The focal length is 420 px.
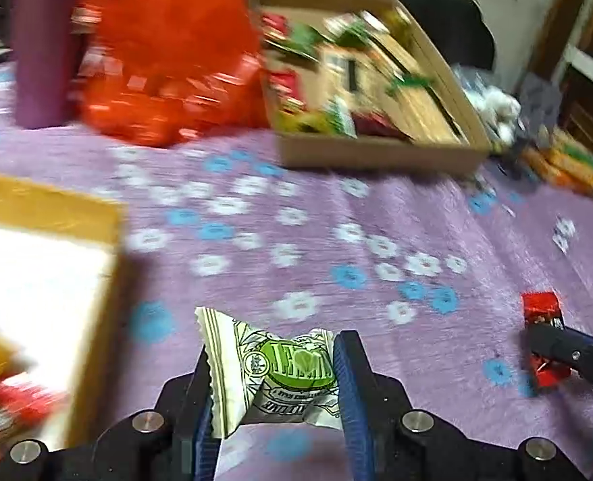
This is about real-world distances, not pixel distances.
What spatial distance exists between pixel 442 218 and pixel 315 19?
0.31m

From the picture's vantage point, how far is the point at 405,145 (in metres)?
0.34

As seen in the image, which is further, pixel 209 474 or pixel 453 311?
pixel 453 311

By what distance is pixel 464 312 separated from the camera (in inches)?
11.04

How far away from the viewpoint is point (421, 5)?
1309 millimetres

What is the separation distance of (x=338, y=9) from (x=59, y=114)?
381mm

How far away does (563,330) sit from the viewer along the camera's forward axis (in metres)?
0.21

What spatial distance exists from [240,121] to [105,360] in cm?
25.1

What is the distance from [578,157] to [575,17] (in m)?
1.34

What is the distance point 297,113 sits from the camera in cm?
35.4

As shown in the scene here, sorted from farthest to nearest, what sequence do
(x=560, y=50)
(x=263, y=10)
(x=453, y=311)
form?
(x=560, y=50) > (x=263, y=10) > (x=453, y=311)

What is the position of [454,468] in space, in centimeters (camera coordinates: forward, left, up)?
(6.5, -3.0, -4.2)

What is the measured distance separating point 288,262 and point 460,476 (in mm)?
218

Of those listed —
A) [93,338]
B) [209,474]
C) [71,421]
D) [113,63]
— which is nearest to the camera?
[209,474]

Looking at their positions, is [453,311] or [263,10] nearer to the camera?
[453,311]

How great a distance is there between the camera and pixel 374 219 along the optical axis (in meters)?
0.33

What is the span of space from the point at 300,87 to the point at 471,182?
204mm

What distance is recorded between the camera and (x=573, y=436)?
0.22m

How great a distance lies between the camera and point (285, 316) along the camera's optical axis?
245 millimetres

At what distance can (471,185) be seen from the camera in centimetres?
40.9

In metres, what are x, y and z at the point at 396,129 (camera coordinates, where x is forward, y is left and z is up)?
(0.329, -0.082, 0.091)

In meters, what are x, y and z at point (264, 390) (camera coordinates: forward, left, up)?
(0.098, 0.008, -0.037)

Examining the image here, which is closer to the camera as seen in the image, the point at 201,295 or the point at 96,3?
the point at 201,295
